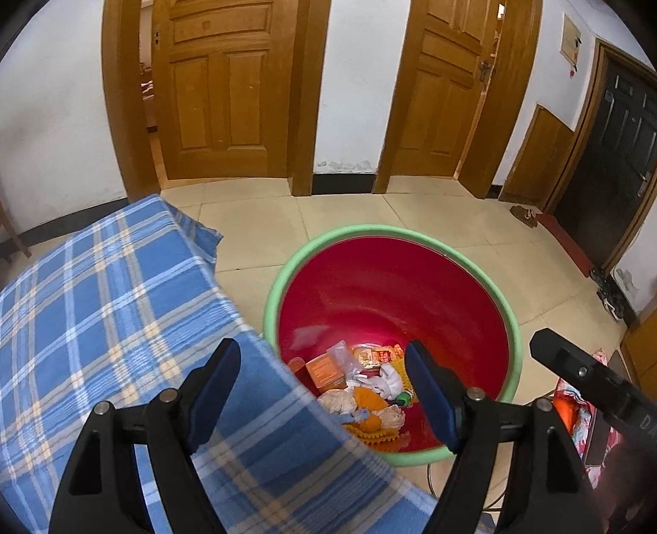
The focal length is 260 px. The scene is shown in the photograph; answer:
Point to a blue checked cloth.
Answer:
[96, 306]

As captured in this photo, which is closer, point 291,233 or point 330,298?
point 330,298

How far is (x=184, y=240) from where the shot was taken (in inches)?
9.23

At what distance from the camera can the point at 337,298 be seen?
0.343m

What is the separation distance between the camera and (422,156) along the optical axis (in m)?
1.609

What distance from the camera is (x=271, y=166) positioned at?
1.382 m

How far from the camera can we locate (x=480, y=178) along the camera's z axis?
5.152ft

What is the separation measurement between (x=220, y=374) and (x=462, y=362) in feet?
0.962

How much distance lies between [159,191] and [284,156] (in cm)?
77.1

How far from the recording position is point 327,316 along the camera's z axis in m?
0.365

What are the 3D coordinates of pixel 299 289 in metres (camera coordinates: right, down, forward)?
(-0.029, 0.023, 0.259)

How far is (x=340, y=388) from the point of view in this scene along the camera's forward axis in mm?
365

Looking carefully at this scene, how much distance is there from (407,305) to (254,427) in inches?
11.34

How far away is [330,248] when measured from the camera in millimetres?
271

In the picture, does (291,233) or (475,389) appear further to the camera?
(291,233)

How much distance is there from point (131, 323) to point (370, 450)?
0.197 m

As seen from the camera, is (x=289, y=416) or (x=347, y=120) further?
(x=347, y=120)

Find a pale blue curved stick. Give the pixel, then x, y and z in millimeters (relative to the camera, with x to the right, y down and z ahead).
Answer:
(355, 415), at (37, 204, 314)

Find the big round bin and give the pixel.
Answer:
(514, 332)

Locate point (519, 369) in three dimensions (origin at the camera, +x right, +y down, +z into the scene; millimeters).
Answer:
(171, 90, 172)
